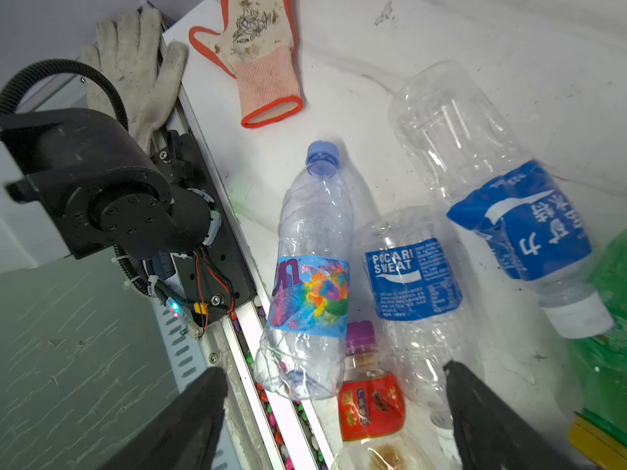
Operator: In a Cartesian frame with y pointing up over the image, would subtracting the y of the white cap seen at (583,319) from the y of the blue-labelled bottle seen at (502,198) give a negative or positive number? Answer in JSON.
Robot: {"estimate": "positive"}
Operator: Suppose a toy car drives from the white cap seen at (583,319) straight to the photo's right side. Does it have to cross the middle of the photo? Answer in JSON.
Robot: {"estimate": "no"}
